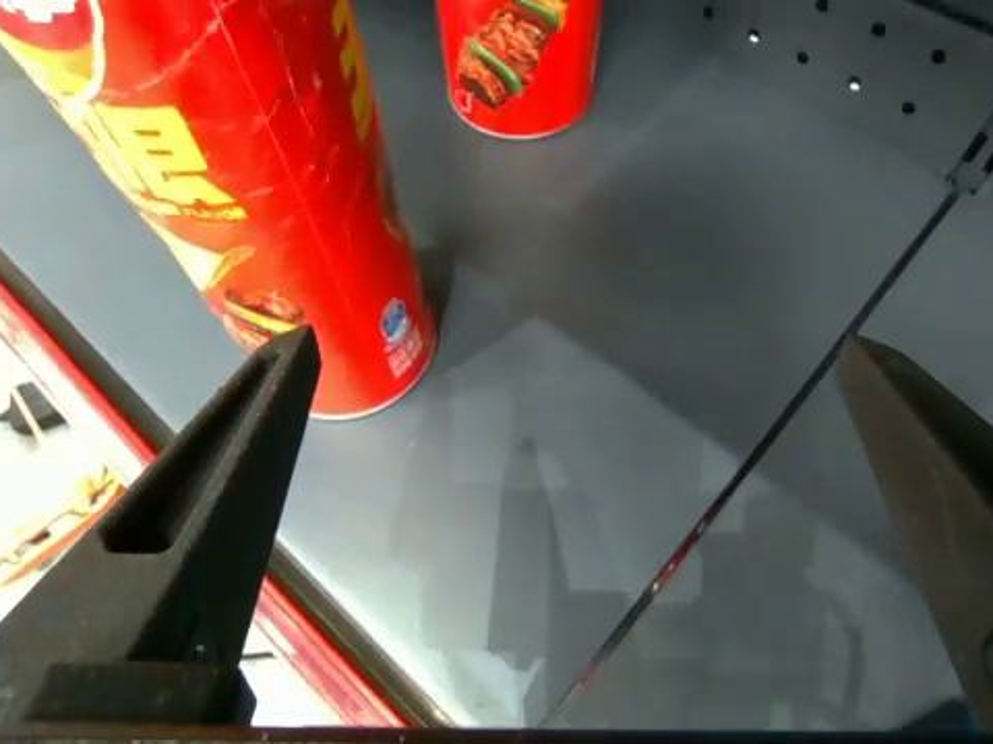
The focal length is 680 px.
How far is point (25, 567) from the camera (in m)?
0.993
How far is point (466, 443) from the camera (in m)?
0.248
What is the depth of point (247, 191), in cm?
14.5
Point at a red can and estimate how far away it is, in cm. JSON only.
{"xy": [209, 91], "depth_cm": 12.3}
